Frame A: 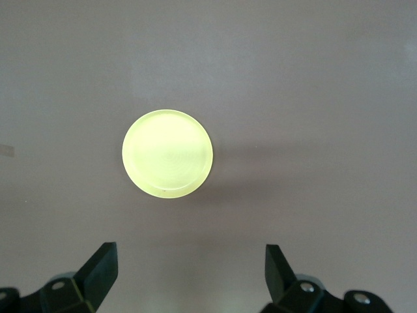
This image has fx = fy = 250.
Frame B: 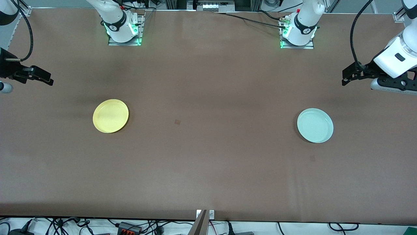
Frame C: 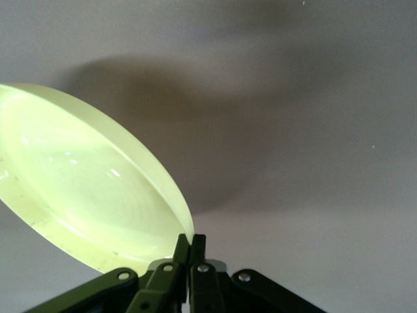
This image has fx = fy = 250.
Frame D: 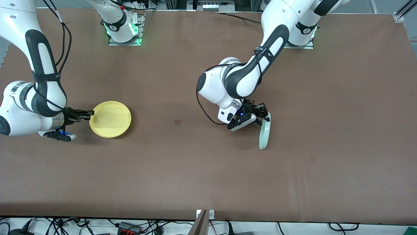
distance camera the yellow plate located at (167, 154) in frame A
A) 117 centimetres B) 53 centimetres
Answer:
B) 53 centimetres
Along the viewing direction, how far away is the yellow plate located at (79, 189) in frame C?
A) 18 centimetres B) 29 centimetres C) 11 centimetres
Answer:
A) 18 centimetres
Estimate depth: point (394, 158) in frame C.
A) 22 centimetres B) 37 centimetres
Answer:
A) 22 centimetres
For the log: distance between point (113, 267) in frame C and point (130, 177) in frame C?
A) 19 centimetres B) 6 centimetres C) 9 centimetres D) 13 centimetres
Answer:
C) 9 centimetres
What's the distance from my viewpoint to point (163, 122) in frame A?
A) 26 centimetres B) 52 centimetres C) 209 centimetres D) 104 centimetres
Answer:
B) 52 centimetres
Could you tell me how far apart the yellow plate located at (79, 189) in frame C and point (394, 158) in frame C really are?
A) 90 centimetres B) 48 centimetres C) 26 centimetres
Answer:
C) 26 centimetres
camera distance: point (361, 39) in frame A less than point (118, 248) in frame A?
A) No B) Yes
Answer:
B) Yes
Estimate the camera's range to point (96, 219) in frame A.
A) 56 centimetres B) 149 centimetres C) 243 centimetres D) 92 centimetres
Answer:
A) 56 centimetres
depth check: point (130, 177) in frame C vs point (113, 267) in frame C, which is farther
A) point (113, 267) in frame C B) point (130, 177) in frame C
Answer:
A) point (113, 267) in frame C
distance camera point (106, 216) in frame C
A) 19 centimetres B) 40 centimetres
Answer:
A) 19 centimetres
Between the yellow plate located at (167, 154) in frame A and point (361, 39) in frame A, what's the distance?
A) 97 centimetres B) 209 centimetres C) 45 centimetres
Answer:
C) 45 centimetres
